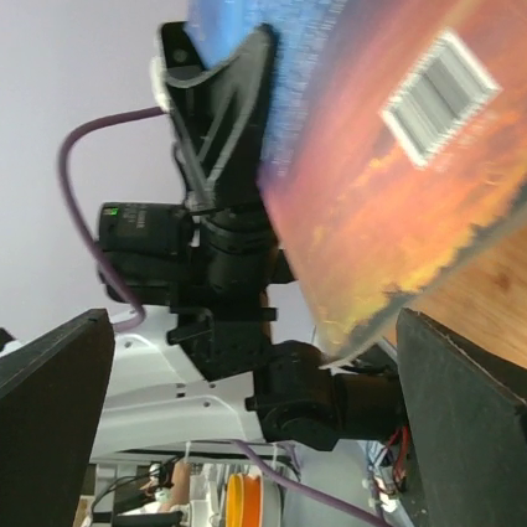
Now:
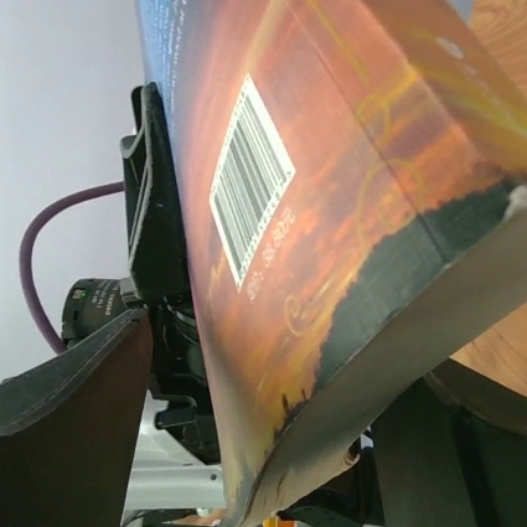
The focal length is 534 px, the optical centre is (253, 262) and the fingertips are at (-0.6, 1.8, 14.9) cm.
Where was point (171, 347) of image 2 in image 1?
[194, 259]
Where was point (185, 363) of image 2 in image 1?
[205, 275]
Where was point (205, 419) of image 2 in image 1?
[226, 325]
